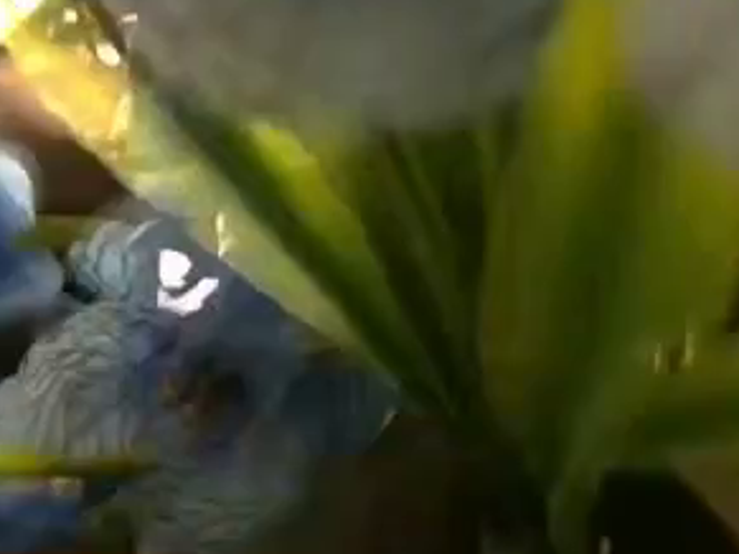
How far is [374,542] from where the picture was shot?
0.200ft

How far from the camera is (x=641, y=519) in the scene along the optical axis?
0.264 ft

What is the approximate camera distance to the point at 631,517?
0.271 ft

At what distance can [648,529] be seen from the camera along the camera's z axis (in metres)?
0.079

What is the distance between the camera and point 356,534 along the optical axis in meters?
0.062
